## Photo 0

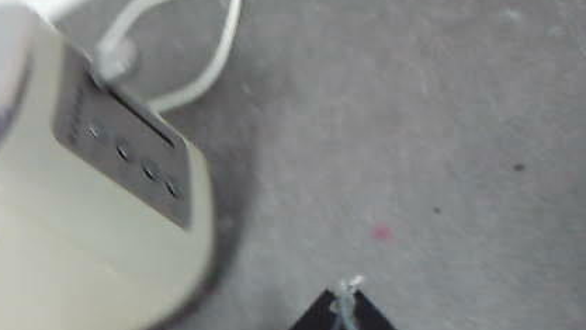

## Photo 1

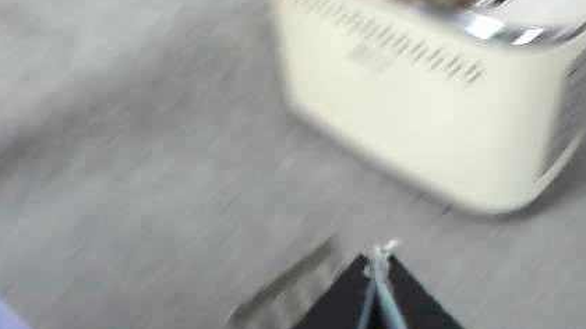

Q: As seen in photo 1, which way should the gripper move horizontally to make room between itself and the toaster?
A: Left.
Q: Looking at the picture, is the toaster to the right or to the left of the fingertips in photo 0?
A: Left.
